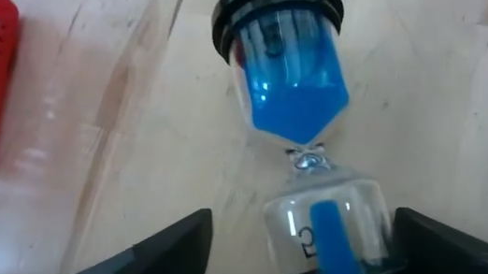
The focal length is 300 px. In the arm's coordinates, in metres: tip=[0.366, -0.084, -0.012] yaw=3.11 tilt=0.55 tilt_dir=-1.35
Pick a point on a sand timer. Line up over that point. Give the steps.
Sand timer: pixel (298, 137)
Spot straight below the gripper: (305, 220)
Offset right in the picture: about -0.001 m
Offset up in the picture: about 0.025 m
Picture right, in the arm's axes = (cos(yaw), sin(yaw)) = (cos(3.11), sin(3.11)) = (-1.000, 0.032)
Picture up, in the arm's axes = (-sin(yaw), cos(yaw)) = (-0.032, -1.000)
Move = offset right * picture right + offset up * picture up = -0.001 * (-1.000, 0.032) + 0.025 * (-0.032, -1.000) = (0.000, -0.025) m
Goal = tip + move = (0.366, -0.084) + (0.000, -0.025) = (0.366, -0.109) m
Length of the move = sqrt(0.000^2 + (-0.025)^2) = 0.025 m
Already lined up (within 0.02 m)? 0.025 >= 0.02, so no
